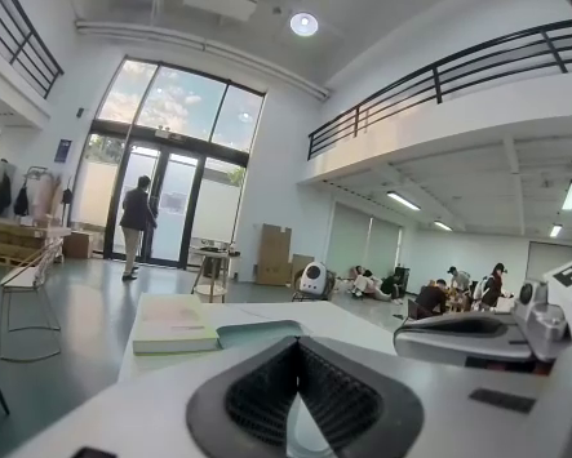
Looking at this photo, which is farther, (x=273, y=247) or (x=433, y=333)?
(x=273, y=247)

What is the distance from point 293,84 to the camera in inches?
158.26

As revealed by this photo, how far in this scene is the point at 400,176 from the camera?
3.123 metres

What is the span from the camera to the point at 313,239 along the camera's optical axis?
4.494 metres

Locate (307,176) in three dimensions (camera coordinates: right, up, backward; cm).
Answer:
(45.0, 110.1, -397.4)

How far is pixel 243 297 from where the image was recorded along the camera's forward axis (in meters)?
2.804

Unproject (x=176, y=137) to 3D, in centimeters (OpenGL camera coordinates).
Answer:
(-214.8, 183.0, -341.6)

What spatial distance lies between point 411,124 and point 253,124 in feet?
10.689

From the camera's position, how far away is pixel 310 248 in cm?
445.2

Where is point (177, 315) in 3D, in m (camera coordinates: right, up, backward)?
(-0.240, -0.186, -0.373)

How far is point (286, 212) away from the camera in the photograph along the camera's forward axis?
4216mm

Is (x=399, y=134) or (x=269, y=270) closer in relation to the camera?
(x=399, y=134)

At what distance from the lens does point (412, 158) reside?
253.7cm

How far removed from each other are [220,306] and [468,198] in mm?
4714

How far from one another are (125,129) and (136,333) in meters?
4.392

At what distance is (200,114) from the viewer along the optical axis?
361.4cm

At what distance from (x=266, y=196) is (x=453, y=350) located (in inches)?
159.70

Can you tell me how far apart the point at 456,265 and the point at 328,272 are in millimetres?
5066

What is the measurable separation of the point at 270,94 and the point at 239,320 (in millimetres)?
4924

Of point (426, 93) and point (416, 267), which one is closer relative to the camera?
point (426, 93)

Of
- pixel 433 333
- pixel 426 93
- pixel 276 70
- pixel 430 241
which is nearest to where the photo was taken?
pixel 433 333

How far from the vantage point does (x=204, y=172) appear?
3.726m

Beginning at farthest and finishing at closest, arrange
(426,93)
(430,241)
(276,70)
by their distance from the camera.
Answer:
1. (430,241)
2. (276,70)
3. (426,93)
